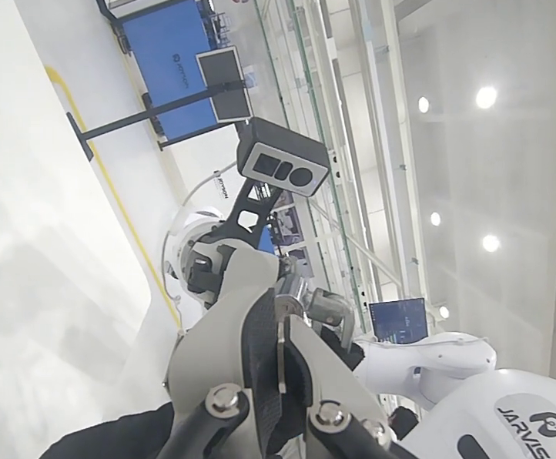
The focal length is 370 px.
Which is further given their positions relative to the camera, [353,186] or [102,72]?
[353,186]

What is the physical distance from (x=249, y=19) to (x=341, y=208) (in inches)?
120.32

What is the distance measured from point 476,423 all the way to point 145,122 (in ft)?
14.69

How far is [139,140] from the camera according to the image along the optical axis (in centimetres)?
396.4

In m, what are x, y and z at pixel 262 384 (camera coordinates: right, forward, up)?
(-0.005, 0.107, -0.047)

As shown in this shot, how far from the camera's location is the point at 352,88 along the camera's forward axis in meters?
6.01

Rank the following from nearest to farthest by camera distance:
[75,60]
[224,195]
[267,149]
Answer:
[267,149]
[75,60]
[224,195]

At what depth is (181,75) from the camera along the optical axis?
4201mm

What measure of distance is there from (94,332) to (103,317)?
4.2 centimetres

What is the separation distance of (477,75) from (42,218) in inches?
193.71

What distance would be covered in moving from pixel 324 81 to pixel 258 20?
124.4cm

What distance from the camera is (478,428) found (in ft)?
1.16

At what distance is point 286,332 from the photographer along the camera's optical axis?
0.386ft

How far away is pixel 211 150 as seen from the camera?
14.658ft

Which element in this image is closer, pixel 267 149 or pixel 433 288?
pixel 267 149

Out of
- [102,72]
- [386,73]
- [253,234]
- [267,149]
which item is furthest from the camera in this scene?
[386,73]

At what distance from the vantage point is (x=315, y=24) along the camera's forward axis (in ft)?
19.00

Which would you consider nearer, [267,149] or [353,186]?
[267,149]

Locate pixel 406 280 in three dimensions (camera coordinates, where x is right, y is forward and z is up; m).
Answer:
(2.133, 6.070, -0.832)

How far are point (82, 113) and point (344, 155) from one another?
4.26 m

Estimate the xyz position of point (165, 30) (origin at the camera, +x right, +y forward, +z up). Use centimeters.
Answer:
(-114.9, 418.6, 200.0)

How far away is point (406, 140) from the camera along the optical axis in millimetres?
5470

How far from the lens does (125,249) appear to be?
69.5 centimetres
